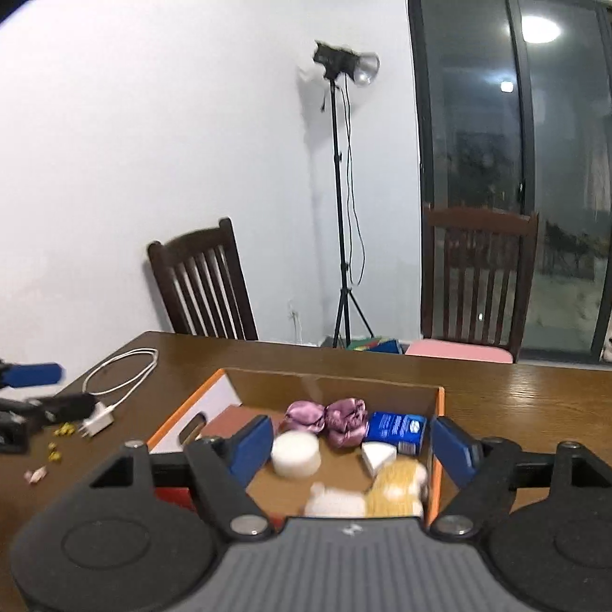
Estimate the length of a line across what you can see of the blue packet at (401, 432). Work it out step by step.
Real span ≈ 7.4 cm
Endpoints: (367, 424), (423, 437)
Span in the image = √((423 - 367)² + (437 - 424)²) = 57 px
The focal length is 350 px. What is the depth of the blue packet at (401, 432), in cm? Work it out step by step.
Depth = focal length · real span / span in the image = 350 · 7.4 / 57 = 45.4 cm
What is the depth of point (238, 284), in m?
1.19
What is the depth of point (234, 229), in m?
1.22
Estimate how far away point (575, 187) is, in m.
1.52
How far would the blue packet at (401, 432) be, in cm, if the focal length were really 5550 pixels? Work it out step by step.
Depth = focal length · real span / span in the image = 5550 · 7.4 / 57 = 720.5 cm
